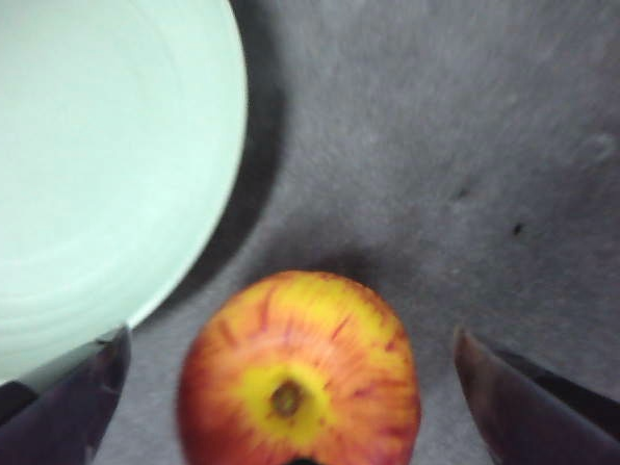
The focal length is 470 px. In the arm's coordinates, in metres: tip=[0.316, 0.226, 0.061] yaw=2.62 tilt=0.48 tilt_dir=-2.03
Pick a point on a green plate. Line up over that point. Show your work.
Green plate: at (80, 177)
Where the gripper would land: (294, 338)
Error right in the image ≈ -0.087 m
Error up in the image ≈ 0.059 m
Image right, in the arm's axes = (cos(yaw), sin(yaw)) = (cos(2.62), sin(2.62)) = (-0.867, 0.498)
Image up, in the arm's axes = (-sin(yaw), cos(yaw)) = (-0.498, -0.867)
Move = error right * image right + error up * image up = -0.087 * (-0.867, 0.498) + 0.059 * (-0.498, -0.867) = (0.046, -0.094) m
Target = tip + move = (0.316, 0.226) + (0.046, -0.094) = (0.362, 0.132) m
Distance to move = sqrt(0.046^2 + (-0.094)^2) = 0.105 m
Lined up to begin with (within 0.02 m)? 0.105 >= 0.02, so no
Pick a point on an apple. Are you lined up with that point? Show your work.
Apple: at (303, 380)
Where the gripper would land: (294, 338)
Error right in the image ≈ 0.003 m
Error up in the image ≈ -0.009 m
Image right, in the arm's axes = (cos(yaw), sin(yaw)) = (cos(2.62), sin(2.62)) = (-0.867, 0.498)
Image up, in the arm's axes = (-sin(yaw), cos(yaw)) = (-0.498, -0.867)
Move = error right * image right + error up * image up = 0.003 * (-0.867, 0.498) + (-0.009) * (-0.498, -0.867) = (0.002, 0.009) m
Target = tip + move = (0.316, 0.226) + (0.002, 0.009) = (0.318, 0.235) m
Distance to move = sqrt(0.002^2 + 0.009^2) = 0.009 m
Lined up (within 0.02 m)? 0.009 < 0.02, so yes
